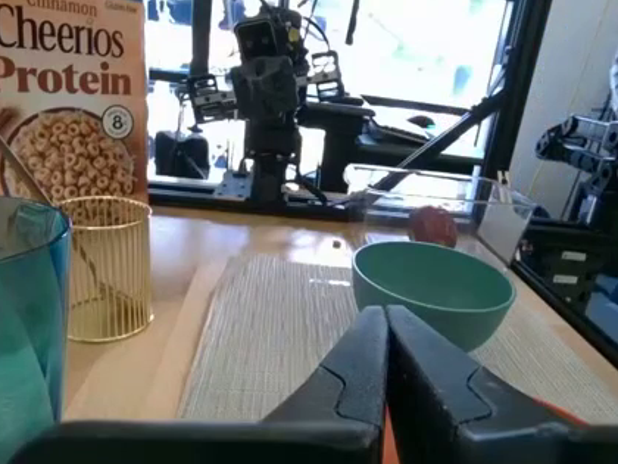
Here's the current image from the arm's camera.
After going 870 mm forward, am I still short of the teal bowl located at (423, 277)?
No.

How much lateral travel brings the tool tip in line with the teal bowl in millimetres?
82 to the right

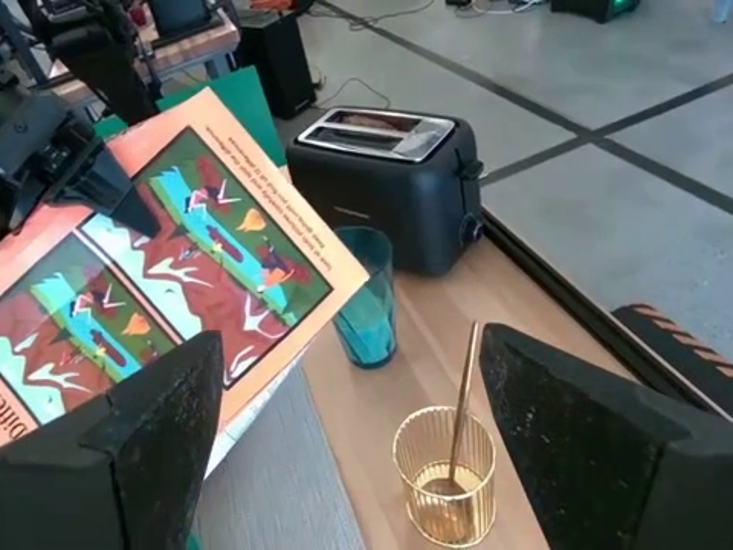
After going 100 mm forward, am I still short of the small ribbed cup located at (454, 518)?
Yes.

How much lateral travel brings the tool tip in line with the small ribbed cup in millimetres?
121 to the right

